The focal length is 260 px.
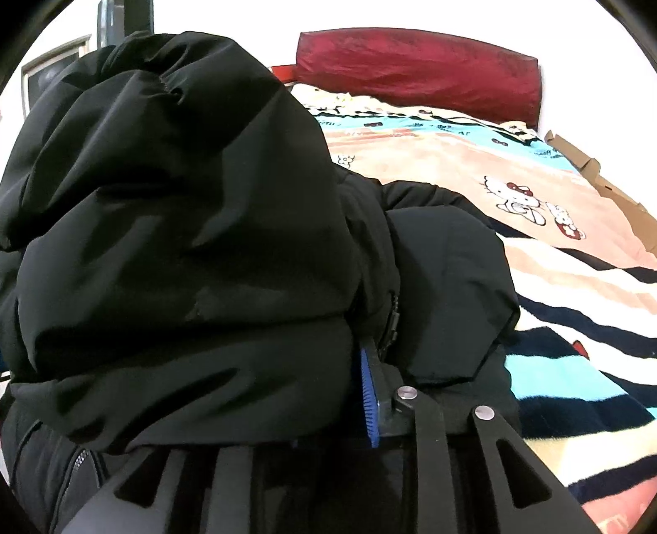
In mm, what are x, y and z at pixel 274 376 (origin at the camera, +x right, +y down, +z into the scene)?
(-15, 31, 66)

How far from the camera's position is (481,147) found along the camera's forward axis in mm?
690

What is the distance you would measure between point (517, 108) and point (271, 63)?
157.8cm

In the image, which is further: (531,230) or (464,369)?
(531,230)

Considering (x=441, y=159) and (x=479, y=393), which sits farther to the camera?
(x=441, y=159)

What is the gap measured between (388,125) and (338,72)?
0.69 meters

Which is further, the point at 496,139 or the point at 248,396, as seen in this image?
the point at 496,139

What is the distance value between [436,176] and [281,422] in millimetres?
540

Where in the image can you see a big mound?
[183, 225]

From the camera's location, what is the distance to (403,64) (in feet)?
3.33

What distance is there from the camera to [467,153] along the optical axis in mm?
621

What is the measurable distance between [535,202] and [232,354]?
24.43 inches

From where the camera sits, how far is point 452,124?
87.0 cm

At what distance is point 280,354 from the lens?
0.229 ft

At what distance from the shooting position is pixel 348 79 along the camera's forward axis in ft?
3.83

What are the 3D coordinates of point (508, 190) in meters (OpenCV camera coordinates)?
(0.402, -0.177, 0.455)

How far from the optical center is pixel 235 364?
2.43 inches

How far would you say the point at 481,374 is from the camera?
0.456 feet
